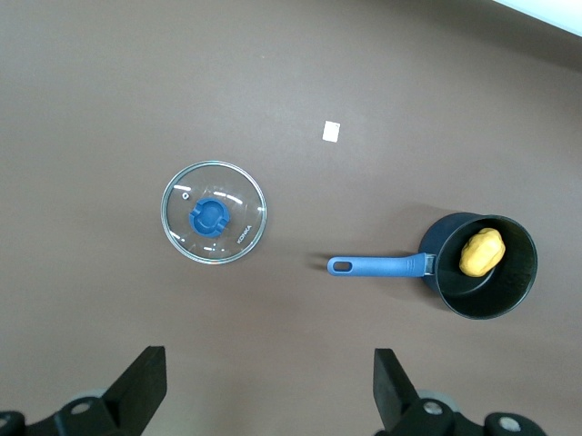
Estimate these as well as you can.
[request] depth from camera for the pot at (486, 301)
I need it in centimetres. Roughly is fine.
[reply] Estimated at 60cm.
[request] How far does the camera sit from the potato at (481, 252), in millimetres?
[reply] Looks like 577mm.
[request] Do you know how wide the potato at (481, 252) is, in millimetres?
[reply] About 61mm.
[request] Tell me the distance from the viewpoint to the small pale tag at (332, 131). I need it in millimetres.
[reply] Maybe 578mm.
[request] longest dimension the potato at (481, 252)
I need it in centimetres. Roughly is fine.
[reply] Roughly 9cm at its longest.
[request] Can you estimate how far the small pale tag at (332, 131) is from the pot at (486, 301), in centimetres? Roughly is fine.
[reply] About 39cm apart.
